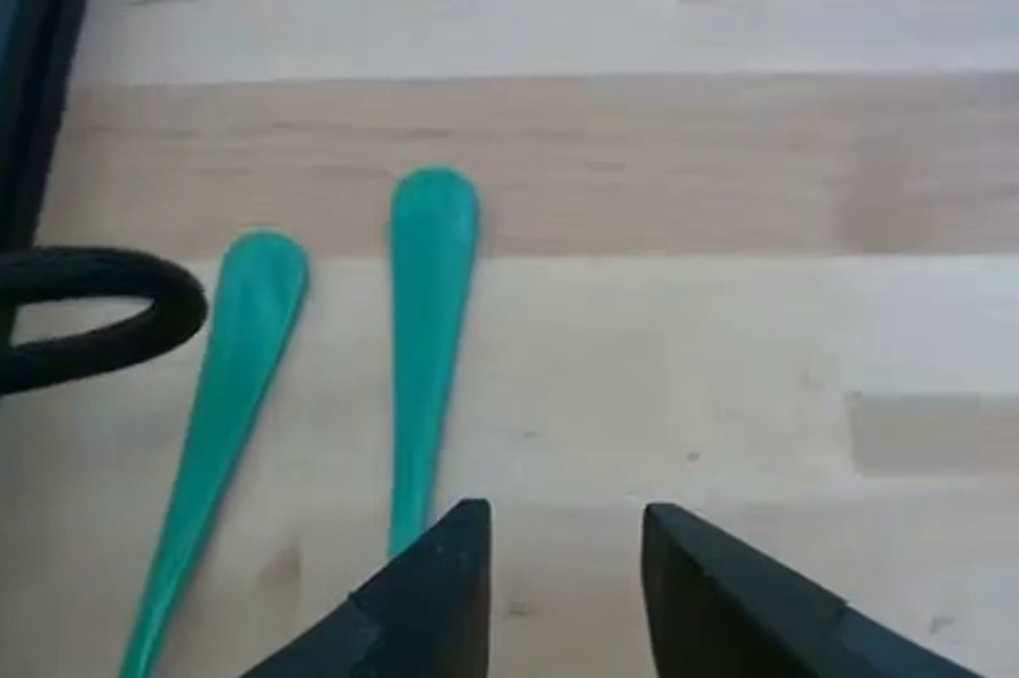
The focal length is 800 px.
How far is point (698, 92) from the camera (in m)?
0.177
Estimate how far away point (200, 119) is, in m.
0.178
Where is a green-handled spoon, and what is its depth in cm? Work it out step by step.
Location: (433, 200)
Endpoints: (432, 485), (435, 171)
Size in the image = √((435 − 432)² + (485 − 171)²) = 314 px
Real size ≈ 6.7 cm
Distance from the camera = focal length × real size / size in the image = 800 × 6.7 / 314 = 17.1 cm
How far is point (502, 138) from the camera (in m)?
0.175
